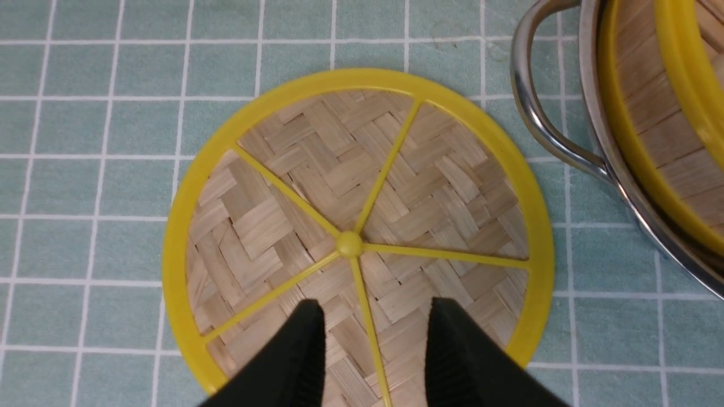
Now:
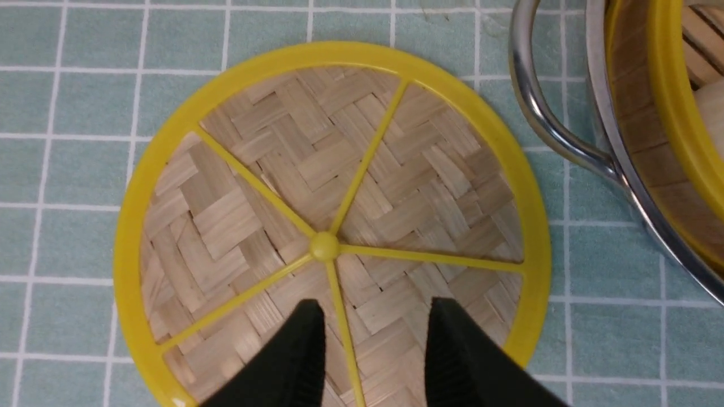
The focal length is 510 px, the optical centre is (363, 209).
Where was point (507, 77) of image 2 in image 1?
[510, 96]
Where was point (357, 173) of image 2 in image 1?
[376, 181]
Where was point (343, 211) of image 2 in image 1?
[364, 214]
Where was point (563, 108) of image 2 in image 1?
[562, 123]
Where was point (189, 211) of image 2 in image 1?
[229, 218]
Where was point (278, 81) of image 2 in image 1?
[306, 103]
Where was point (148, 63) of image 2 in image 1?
[190, 91]
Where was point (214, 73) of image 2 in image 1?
[248, 98]
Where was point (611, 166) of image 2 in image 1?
[604, 167]
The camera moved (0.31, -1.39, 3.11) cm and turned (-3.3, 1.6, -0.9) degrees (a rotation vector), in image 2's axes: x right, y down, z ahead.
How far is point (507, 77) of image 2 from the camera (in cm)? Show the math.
Match in image 1: (510, 96)
Lens distortion: small
Corrected for the turn = (510, 96) rotated by (3.3, -1.6, 0.9) degrees = (499, 68)
Parallax in y = 68 - 77 = -9 px, too small to triangulate
Depth by eye ≈ 28.5 cm
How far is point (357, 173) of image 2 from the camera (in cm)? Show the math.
Match in image 1: (376, 181)
Lens distortion: small
Corrected for the turn = (376, 181) rotated by (3.3, -1.6, 0.9) degrees = (362, 152)
Parallax in y = 152 - 173 = -21 px
Pixels from centre = 152 - 209 = -57 px
Depth = (focal length · move down - pixels from centre · move ahead) / parallax = (510 · (-1.39) - (-57) · 3.11) / (-21) = (-708.9 - (-177.27)) / (-21) = -531.63 / (-21) = 25.3 cm
